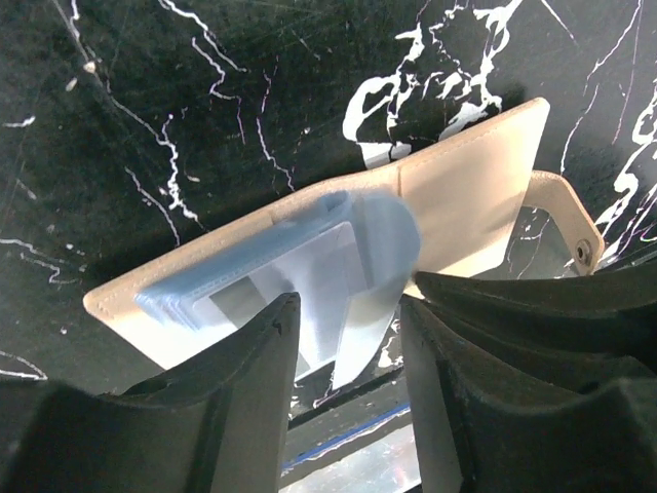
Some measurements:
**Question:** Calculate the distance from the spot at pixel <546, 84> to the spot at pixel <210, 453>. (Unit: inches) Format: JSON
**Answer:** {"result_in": 6.0}

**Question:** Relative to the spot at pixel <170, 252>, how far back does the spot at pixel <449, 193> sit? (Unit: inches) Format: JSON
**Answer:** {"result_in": 1.2}

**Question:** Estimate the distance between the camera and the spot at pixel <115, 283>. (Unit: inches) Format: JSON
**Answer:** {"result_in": 5.1}

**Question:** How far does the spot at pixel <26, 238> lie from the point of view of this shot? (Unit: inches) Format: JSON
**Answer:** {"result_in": 4.5}

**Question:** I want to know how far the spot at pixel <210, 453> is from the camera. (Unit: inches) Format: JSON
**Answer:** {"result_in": 2.4}

